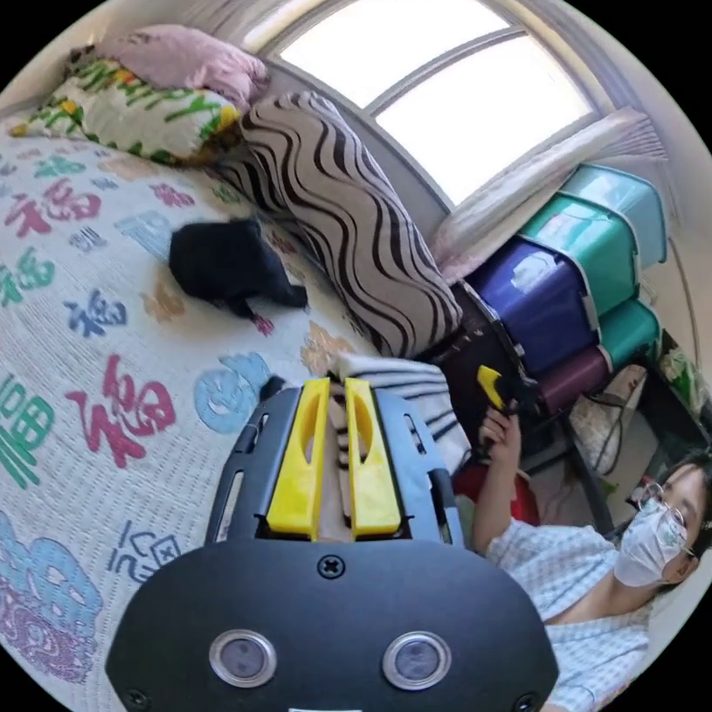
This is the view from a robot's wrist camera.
Input: Compared with pixel (x=429, y=225), is the point at (x=229, y=265) farther from the camera? True or false?
Output: false
Input: Which of pixel (x=149, y=541) and pixel (x=266, y=250) is at the greater distance from the camera?
Output: pixel (x=266, y=250)
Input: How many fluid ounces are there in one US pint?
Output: 16 fluid ounces
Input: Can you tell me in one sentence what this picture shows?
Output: A gripper with yellow fingers reaches over a bed with a colorful character-patterned cover, with pillows, a bundled black item, stacked colored bins by a window, and a masked person at the lower right.
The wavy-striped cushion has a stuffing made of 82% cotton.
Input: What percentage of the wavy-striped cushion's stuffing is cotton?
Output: 82%
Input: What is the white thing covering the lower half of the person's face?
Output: A face mask
Input: what depth is the wavy-striped cushion at (x=343, y=226) at
In cm, please.
Output: roughly 67.8 centimeters
